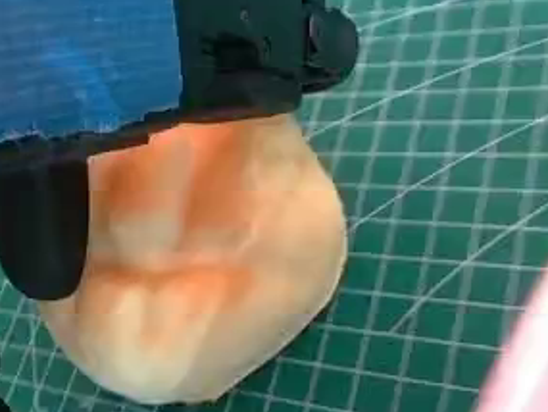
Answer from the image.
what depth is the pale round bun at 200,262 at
151 millimeters
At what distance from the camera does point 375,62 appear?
221 millimeters
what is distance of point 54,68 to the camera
70 millimeters
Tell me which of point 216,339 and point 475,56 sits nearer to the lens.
Point 216,339
